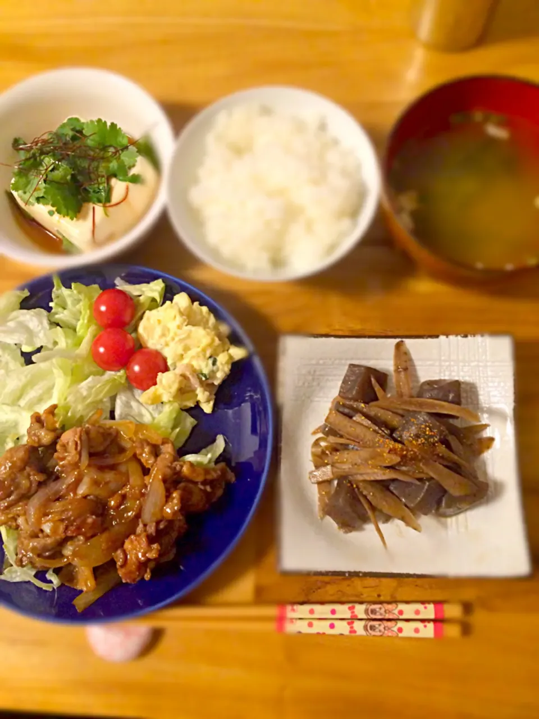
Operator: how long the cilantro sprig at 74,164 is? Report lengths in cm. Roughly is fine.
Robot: 8
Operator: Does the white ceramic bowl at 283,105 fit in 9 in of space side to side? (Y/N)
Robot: Y
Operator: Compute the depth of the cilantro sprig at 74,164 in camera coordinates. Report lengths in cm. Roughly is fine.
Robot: 44
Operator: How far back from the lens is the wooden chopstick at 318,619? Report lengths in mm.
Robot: 417
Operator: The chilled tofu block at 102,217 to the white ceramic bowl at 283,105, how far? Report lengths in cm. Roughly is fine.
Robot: 13
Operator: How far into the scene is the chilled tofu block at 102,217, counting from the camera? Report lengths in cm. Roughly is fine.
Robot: 44
